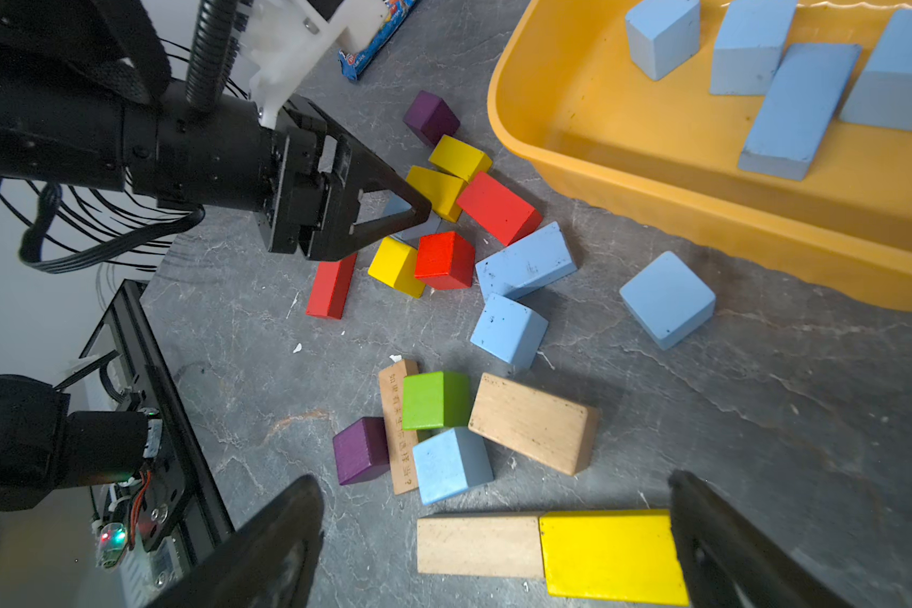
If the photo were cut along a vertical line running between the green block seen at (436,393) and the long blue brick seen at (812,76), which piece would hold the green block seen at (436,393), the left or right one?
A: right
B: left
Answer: B
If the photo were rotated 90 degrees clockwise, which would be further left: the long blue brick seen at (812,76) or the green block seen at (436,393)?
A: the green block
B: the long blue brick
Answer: A
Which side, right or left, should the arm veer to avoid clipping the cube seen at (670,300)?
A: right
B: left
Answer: B
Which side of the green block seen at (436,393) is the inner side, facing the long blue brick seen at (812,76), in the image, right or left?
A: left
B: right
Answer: B
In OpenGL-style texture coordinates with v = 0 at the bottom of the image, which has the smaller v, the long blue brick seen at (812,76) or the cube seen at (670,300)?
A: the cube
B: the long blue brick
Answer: A
